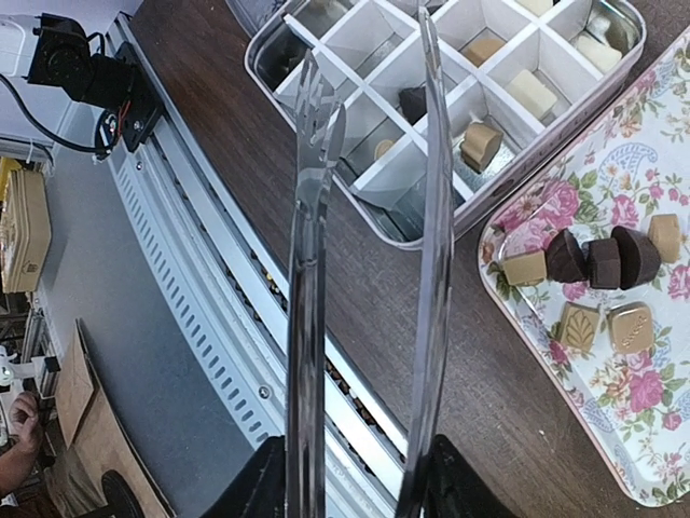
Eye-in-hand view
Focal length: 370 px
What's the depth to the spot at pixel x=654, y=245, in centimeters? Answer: Roughly 14.2 cm from the viewpoint.
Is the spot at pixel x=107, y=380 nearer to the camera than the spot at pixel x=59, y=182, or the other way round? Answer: The spot at pixel x=107, y=380 is the nearer one.
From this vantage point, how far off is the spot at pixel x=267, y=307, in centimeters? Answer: About 27.3 cm from the camera.
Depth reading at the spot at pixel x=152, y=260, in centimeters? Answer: Depth: 33.8 cm.
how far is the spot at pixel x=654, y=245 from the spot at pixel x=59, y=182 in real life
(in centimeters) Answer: That's roughly 75.0 cm.
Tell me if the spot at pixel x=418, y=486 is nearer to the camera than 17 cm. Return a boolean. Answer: true
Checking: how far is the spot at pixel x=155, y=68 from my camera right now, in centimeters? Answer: The depth is 36.3 cm.
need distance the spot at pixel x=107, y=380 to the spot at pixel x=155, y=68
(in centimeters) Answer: About 40.2 cm apart.
